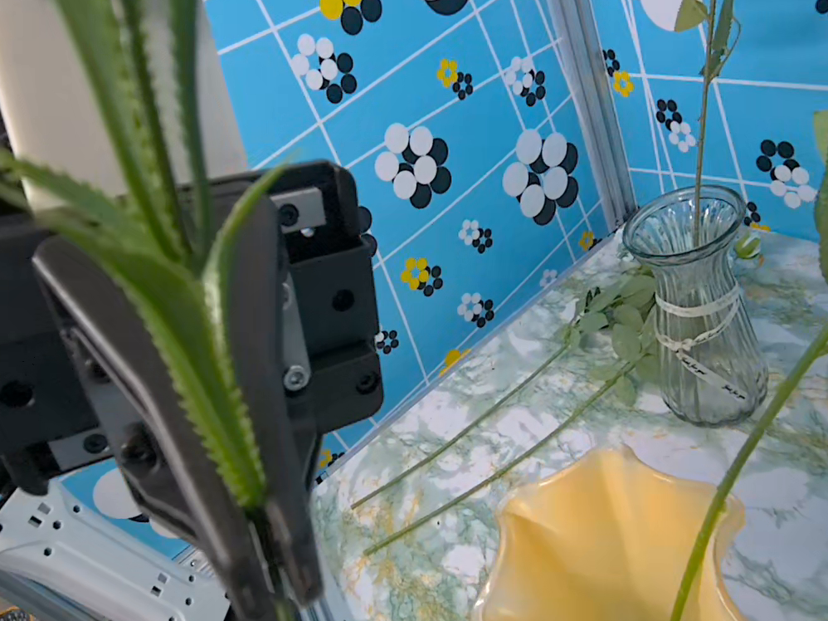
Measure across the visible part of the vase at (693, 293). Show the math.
Actual span ≈ 22.1 cm
Endpoints: (678, 190), (712, 425)
Span in pixels = sqrt((712 - 678)^2 + (425 - 190)^2) = 237 px
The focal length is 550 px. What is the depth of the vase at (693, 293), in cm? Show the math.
Depth = focal length * actual span / span in pixels = 550 * 22.1 / 237 = 51.3 cm
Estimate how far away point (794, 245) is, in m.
0.700
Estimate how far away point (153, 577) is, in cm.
47.1
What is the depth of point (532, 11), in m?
0.758
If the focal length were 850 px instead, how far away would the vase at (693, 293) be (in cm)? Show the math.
Depth = focal length * actual span / span in pixels = 850 * 22.1 / 237 = 79.3 cm
